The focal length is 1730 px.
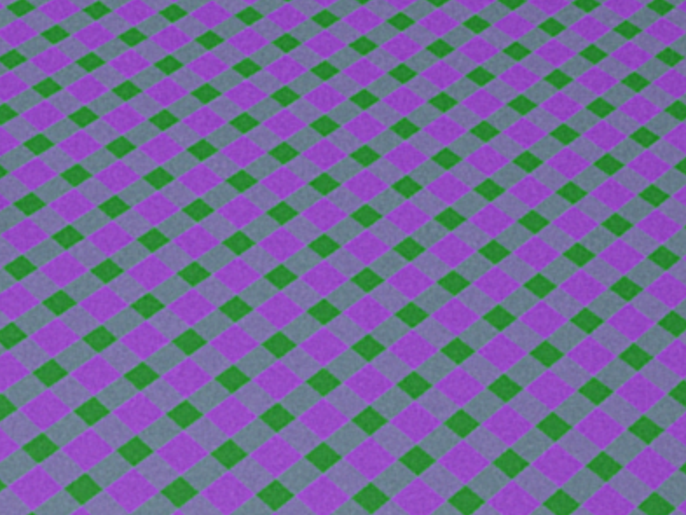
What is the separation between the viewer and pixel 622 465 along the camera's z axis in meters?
0.571

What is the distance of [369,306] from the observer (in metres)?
0.609

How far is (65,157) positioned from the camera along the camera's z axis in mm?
648

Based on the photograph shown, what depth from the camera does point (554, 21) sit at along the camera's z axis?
28.12 inches

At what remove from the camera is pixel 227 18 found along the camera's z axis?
0.705 meters

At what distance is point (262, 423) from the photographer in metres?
0.573

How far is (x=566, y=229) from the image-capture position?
0.639 meters
